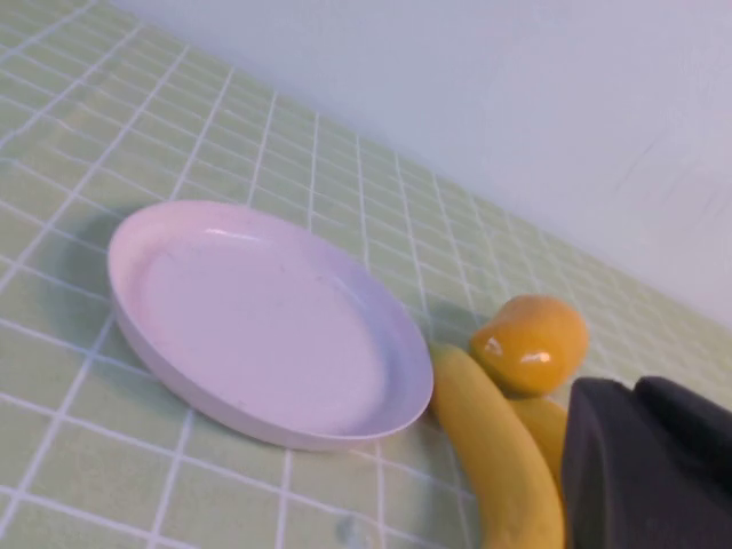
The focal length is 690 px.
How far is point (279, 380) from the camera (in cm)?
34.8
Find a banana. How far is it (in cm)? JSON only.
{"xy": [501, 460], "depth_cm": 34.4}
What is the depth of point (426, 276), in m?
0.543
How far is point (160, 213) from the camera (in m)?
0.391
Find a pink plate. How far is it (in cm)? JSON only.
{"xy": [249, 315], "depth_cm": 38.1}
